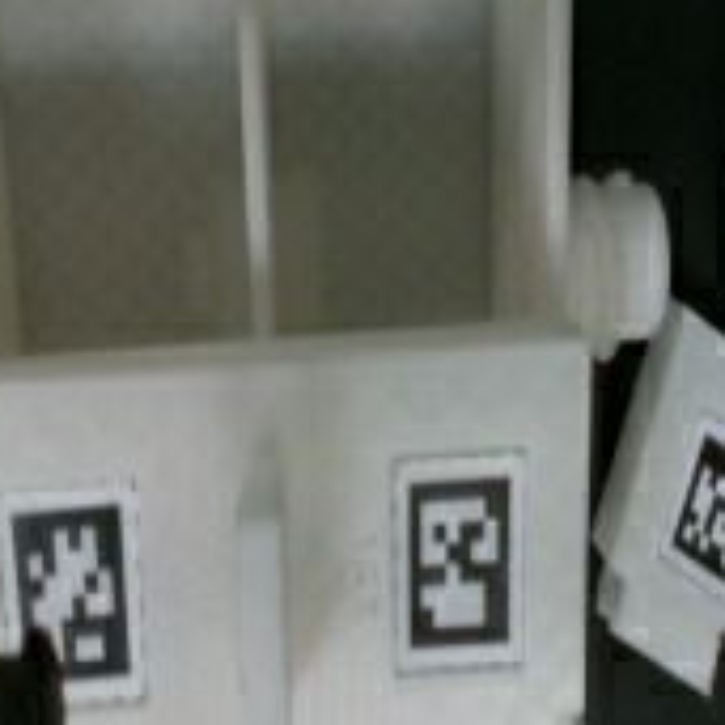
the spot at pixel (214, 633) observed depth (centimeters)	13.1
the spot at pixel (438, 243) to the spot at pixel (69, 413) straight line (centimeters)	9.7
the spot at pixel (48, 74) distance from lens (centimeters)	16.4
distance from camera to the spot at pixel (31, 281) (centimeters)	17.0
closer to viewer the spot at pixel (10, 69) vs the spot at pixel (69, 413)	spot at pixel (69, 413)
